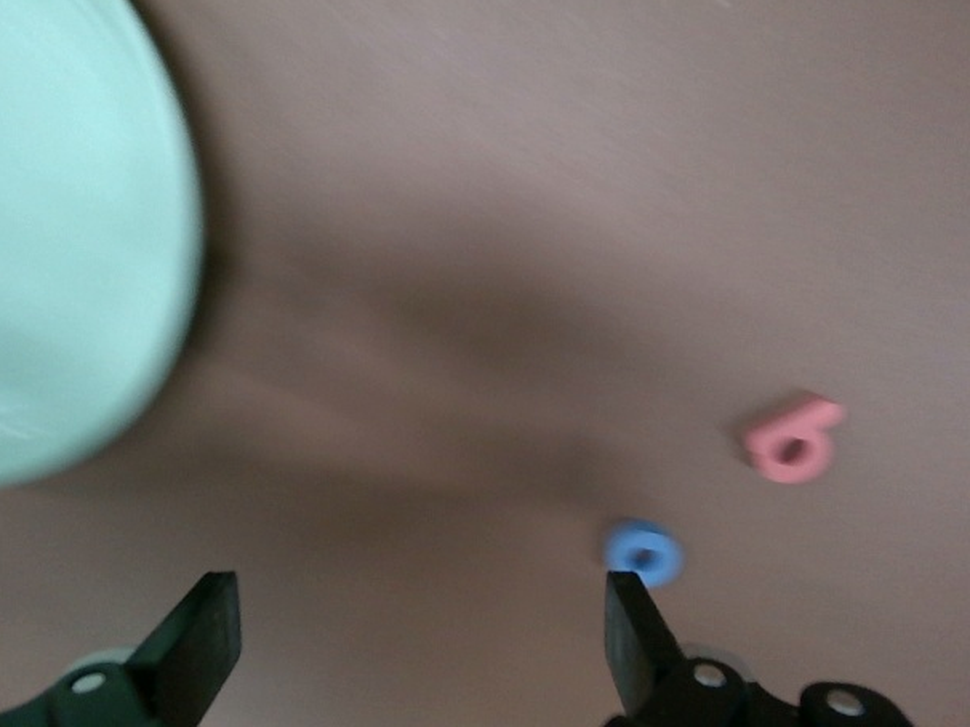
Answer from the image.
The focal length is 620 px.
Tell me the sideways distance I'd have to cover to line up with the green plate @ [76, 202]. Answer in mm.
left by 116
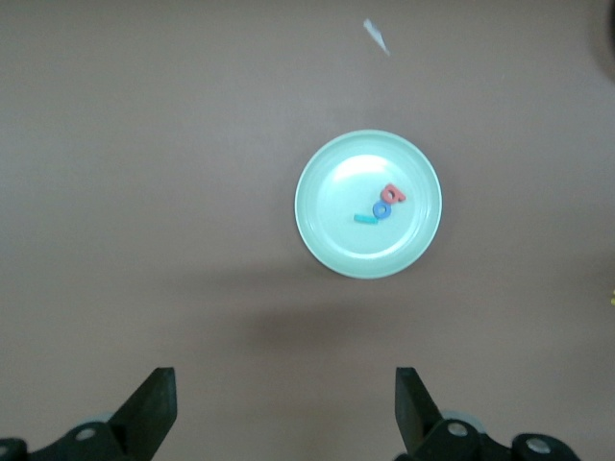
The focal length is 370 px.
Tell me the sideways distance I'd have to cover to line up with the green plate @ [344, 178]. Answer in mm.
right by 56
